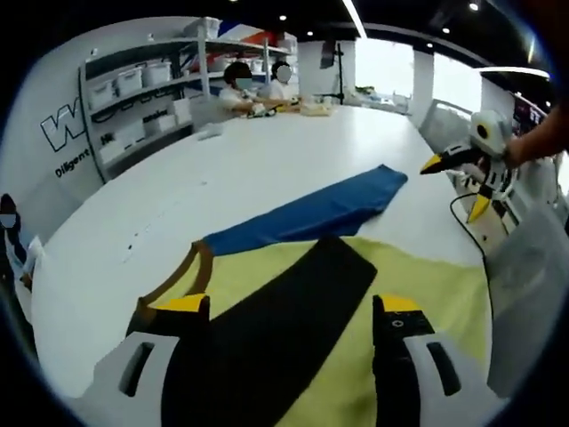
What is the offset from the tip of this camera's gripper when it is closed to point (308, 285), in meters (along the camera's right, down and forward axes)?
(0.025, 0.029, 0.073)

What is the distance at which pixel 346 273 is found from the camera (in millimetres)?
205

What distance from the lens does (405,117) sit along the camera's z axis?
1.249 meters

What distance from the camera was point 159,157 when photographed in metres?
0.662

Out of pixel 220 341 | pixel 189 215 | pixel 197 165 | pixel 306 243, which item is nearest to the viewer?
pixel 220 341

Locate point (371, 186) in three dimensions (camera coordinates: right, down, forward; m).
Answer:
(0.171, -0.056, 0.362)

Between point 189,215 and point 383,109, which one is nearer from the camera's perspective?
point 189,215

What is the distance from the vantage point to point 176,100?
2049mm

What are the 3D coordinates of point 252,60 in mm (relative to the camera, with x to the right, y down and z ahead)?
(-605, -2617, 2430)

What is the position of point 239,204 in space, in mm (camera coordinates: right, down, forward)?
(-88, -17, 334)

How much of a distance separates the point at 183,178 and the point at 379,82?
18.006ft

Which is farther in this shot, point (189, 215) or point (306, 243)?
point (189, 215)

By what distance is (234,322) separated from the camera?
165 millimetres

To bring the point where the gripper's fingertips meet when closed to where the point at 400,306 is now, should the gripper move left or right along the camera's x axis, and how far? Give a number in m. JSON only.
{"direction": "right", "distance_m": 0.068}

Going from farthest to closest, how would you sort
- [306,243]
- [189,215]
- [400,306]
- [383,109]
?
[383,109], [189,215], [306,243], [400,306]

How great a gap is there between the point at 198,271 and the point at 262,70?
369.3cm

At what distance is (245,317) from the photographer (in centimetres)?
17.0

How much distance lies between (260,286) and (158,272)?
0.155 m

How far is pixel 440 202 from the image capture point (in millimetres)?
307

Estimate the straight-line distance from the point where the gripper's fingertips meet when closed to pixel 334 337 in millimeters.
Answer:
88

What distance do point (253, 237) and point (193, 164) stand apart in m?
0.405

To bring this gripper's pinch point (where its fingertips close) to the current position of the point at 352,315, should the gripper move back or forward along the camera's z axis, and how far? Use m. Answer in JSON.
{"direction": "forward", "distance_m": 0.042}

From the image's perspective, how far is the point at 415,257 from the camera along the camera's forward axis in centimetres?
21.3

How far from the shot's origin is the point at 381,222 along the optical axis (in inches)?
10.89

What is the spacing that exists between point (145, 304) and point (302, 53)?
225.42 inches

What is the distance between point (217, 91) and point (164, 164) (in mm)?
2943

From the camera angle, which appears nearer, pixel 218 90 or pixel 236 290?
pixel 236 290
